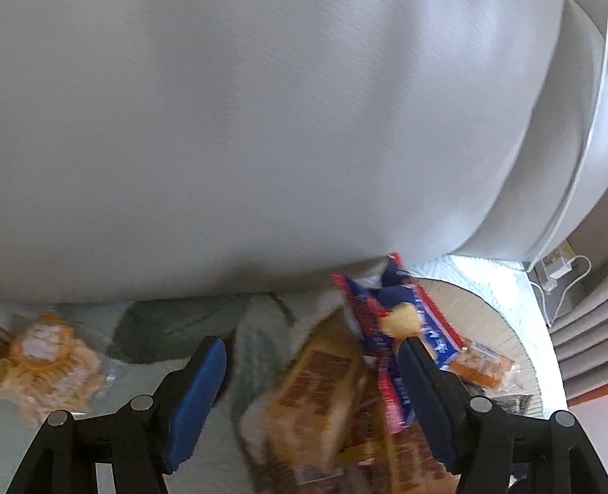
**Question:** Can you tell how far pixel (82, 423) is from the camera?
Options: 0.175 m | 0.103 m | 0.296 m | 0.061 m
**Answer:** 0.061 m

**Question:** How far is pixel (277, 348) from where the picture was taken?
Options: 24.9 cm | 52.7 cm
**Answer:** 24.9 cm

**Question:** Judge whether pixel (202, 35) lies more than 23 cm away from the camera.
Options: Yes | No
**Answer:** No

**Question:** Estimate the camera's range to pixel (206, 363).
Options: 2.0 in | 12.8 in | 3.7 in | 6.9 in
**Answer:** 3.7 in

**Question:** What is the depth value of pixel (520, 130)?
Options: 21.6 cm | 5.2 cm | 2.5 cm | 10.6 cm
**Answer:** 21.6 cm

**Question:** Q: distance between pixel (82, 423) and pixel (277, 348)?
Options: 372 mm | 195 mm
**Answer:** 195 mm

